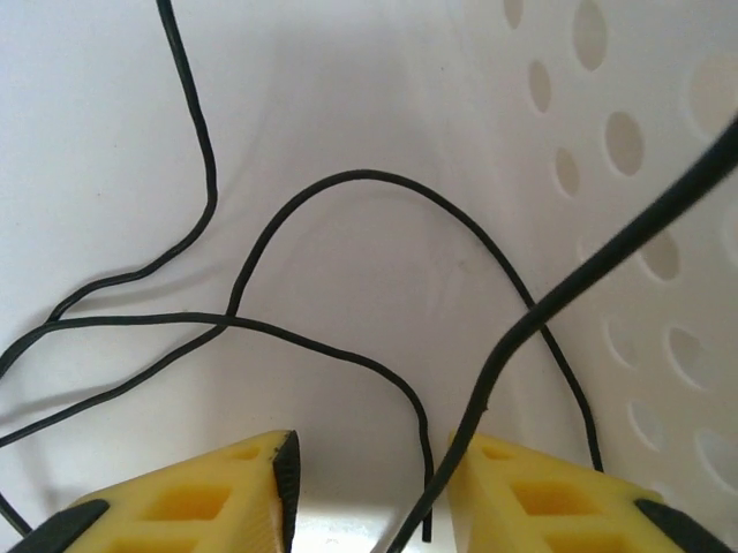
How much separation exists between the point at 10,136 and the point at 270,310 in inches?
2.58

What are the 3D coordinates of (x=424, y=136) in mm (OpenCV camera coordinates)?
(12, -31, 96)

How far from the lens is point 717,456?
6.2 centimetres

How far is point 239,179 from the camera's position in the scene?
94mm

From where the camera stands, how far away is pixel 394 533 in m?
0.098

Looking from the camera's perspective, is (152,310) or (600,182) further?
(152,310)

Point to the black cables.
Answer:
(358,172)

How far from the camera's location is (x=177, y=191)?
0.094m

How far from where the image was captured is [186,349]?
0.313 ft

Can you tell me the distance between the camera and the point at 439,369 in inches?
3.85

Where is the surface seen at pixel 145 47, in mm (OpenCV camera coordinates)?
(-47, -49, 94)

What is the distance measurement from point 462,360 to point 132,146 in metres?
0.083

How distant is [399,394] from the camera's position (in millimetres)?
98

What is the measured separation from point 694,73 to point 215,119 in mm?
82

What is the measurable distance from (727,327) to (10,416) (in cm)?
12.8

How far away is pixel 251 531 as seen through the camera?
0.062 metres

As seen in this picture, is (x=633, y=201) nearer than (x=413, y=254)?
Yes
